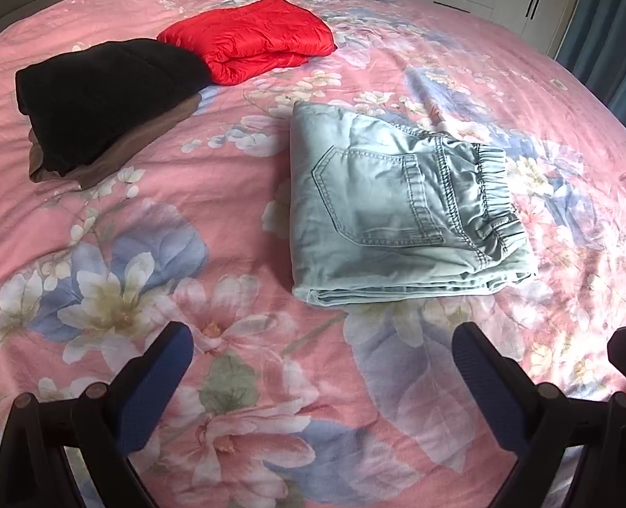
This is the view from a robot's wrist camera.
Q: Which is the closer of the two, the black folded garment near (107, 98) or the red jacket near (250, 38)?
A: That's the black folded garment.
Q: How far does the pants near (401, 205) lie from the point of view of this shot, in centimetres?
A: It's 26.3 cm away.
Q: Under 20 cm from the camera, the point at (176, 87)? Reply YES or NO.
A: NO
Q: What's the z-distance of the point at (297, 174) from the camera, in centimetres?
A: Depth: 25.2 cm.
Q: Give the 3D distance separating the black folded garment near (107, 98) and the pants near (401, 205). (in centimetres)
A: About 34.4 cm, straight-line.
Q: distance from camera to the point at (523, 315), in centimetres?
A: Roughly 22.5 cm.
